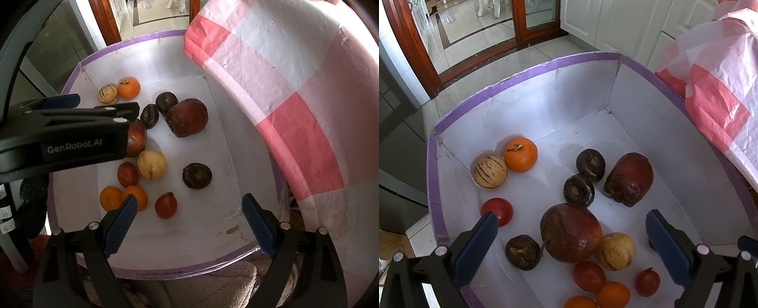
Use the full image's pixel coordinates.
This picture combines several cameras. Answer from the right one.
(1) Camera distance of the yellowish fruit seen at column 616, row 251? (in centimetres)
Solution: It's roughly 15.9 centimetres from the lens.
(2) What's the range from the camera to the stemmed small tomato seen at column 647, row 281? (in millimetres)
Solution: It's roughly 156 millimetres from the lens.
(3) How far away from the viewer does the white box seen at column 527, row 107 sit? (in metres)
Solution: Maybe 0.207 metres.
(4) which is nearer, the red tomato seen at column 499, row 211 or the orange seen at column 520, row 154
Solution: The nearer one is the red tomato.
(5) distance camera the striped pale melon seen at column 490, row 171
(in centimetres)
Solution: Close to 19.4 centimetres.
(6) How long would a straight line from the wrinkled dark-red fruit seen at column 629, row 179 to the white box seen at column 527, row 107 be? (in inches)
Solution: 5.7 inches
